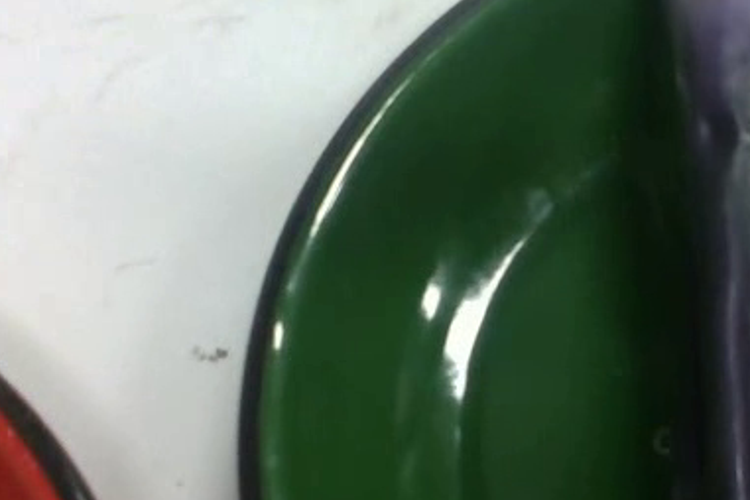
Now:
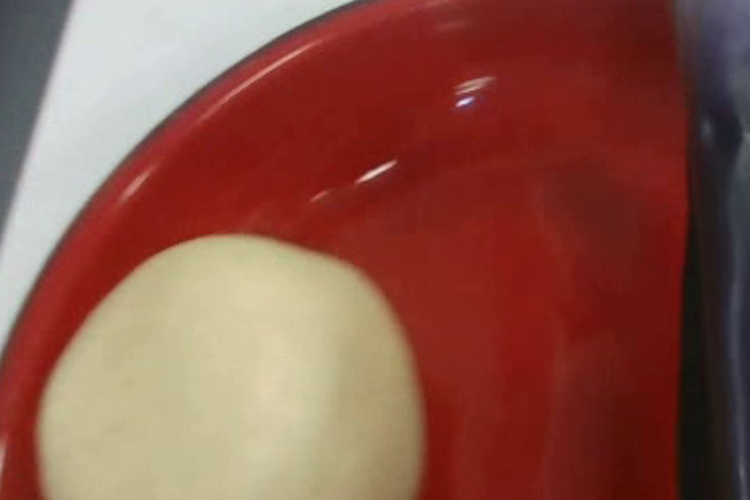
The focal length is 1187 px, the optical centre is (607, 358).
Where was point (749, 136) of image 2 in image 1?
moved
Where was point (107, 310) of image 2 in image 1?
out of view
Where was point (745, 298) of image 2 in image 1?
moved
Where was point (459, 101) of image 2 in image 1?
out of view
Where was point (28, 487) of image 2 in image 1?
out of view
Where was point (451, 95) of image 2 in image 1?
out of view
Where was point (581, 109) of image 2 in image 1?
out of view
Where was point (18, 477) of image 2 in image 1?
out of view
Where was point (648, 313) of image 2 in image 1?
out of view
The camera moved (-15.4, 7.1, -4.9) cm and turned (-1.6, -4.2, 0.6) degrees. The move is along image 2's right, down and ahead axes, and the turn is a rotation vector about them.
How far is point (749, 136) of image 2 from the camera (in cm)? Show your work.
Same point in image 1: it moved, so can't triangulate
Estimated depth ≈ 18.3 cm
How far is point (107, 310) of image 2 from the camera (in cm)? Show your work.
Same point in image 1: out of view, so can't triangulate
Estimated depth ≈ 23.7 cm
